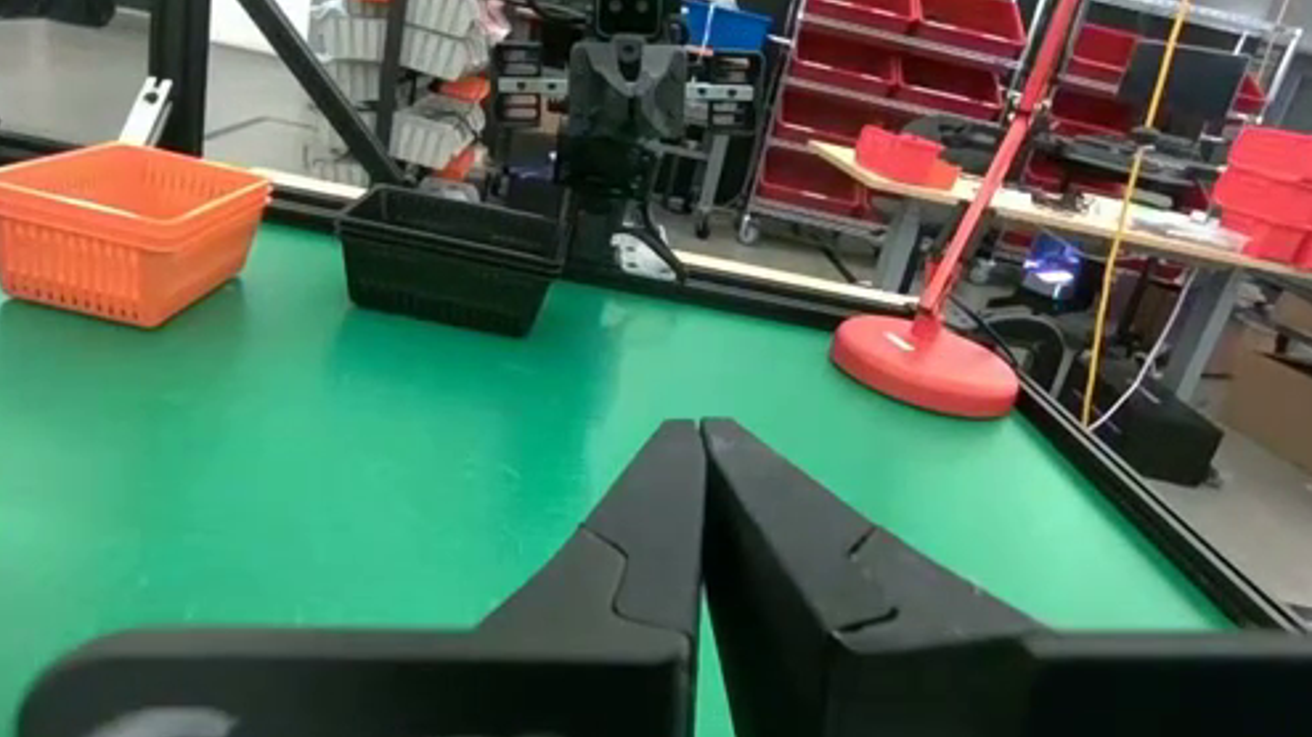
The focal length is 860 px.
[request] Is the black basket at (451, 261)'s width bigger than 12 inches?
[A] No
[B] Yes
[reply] [A] No
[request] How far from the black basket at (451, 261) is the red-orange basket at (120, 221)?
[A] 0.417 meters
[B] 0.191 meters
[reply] [B] 0.191 meters
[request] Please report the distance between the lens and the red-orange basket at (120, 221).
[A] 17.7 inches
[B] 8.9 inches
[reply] [A] 17.7 inches
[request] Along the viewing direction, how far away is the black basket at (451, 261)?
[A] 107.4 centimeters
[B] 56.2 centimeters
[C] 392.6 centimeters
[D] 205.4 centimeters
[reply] [B] 56.2 centimeters
